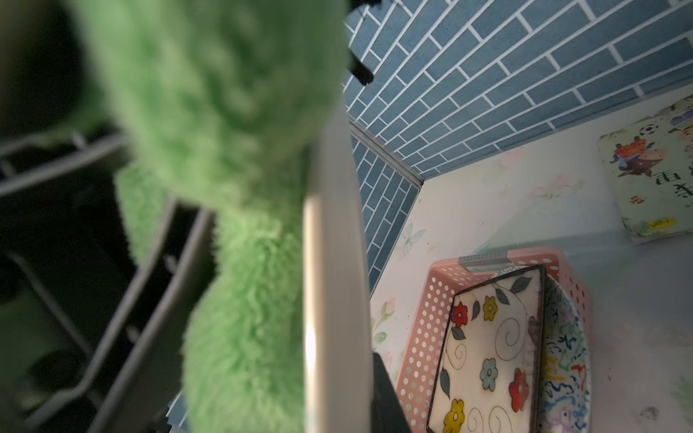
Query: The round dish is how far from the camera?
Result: 23.1 centimetres.
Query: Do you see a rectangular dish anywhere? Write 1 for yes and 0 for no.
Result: 1
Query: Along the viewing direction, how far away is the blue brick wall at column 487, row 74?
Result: 48.1 centimetres.
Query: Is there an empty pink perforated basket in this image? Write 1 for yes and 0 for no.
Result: 0
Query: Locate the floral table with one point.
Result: column 487, row 209
